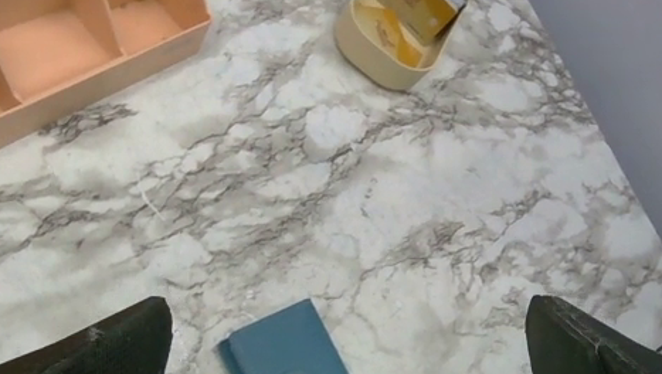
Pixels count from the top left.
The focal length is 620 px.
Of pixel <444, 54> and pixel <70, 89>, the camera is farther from pixel <444, 54>.
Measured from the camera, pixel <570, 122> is 73.6 cm away.
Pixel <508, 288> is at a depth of 57.4 cm.
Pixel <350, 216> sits 52.9 cm from the camera.
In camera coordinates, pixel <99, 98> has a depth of 46.7 cm.
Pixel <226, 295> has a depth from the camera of 44.8 cm.
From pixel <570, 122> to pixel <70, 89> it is 55.9 cm.
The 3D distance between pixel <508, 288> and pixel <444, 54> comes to 26.7 cm.
